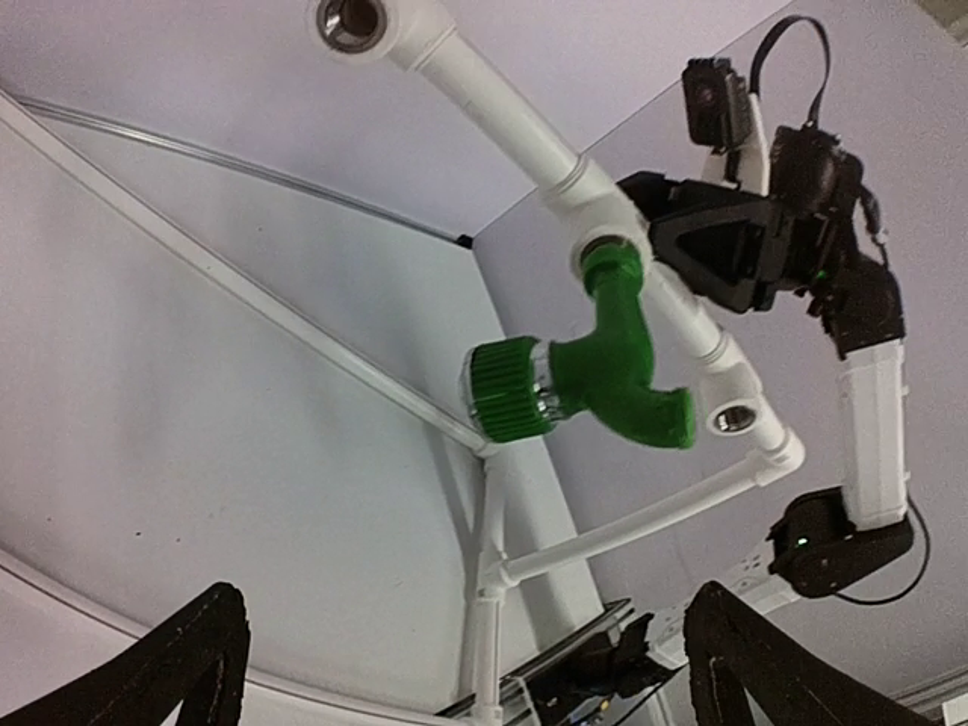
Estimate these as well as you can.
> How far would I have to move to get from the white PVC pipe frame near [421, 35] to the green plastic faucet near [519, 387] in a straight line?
0.145 m
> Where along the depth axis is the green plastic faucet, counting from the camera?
0.178 m
